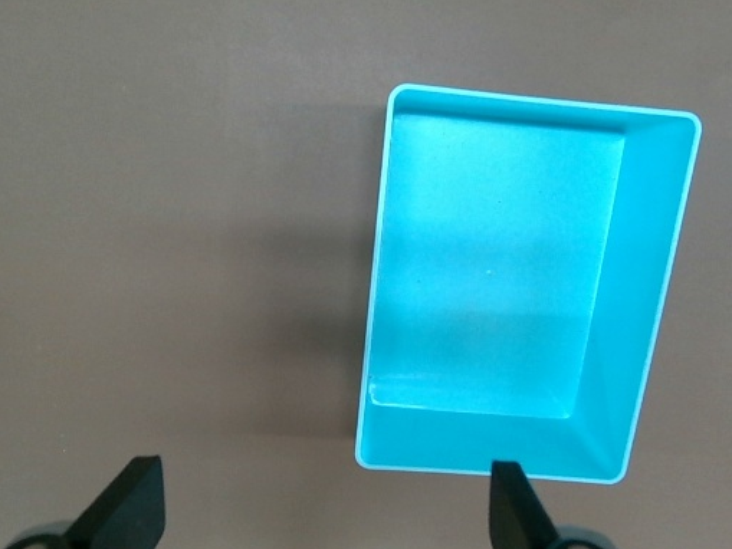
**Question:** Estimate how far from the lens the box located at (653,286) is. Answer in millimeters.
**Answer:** 460 mm.

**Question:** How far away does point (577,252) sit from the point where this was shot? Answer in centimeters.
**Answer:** 54.4 cm.

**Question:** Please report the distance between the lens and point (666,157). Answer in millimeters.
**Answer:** 454 mm.

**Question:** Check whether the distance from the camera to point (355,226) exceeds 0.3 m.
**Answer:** Yes.

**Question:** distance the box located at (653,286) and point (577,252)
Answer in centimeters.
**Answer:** 9.5 cm.

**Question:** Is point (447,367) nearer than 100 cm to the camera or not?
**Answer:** Yes.

